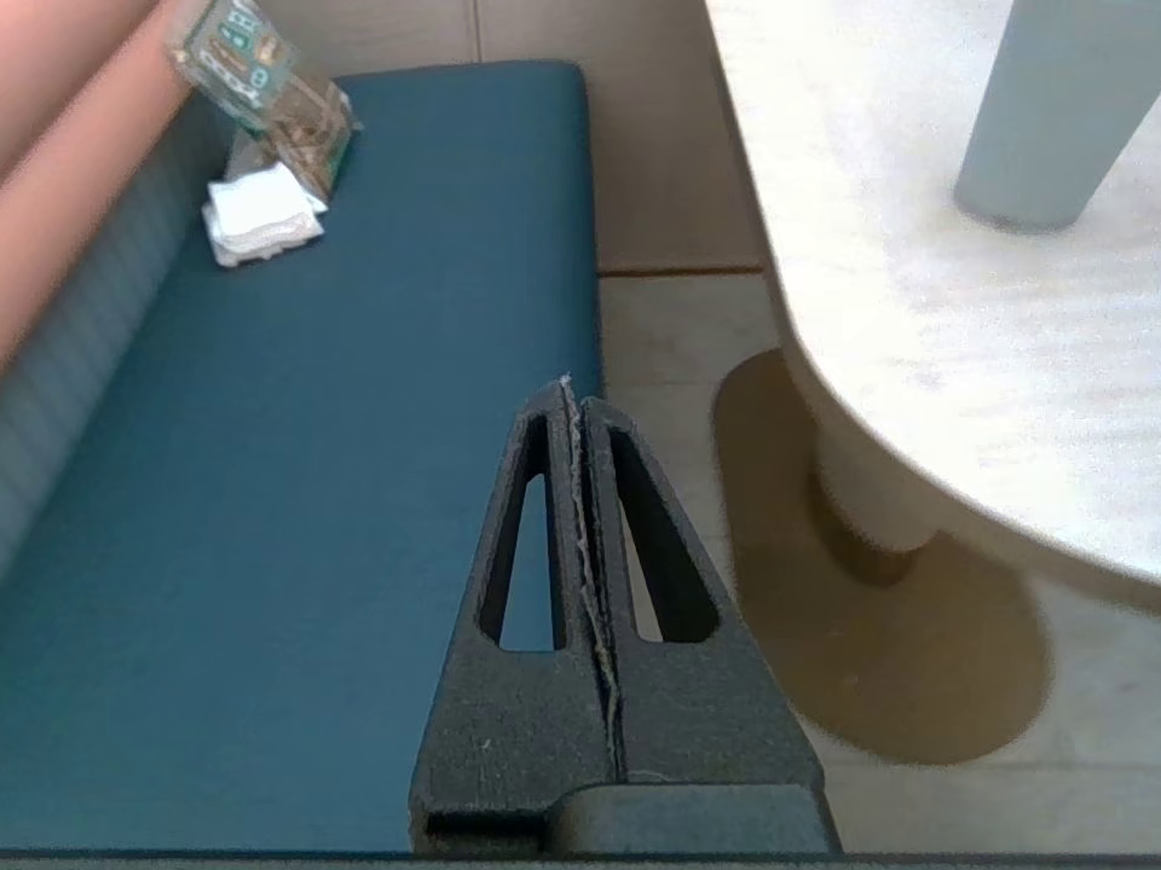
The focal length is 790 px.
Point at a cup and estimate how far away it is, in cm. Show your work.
Position in the image: (1062, 108)
Edges: (999, 44), (1133, 132)
Size in the image = √((1133 - 999)² + (132 - 44)²) = 160 px
Real size ≈ 7.4 cm
Distance from the camera = focal length · real size / size in the image = 790 · 7.4 / 160 = 36.5 cm
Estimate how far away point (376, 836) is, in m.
0.51
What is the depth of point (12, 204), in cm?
64.2
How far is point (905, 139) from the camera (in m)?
0.47
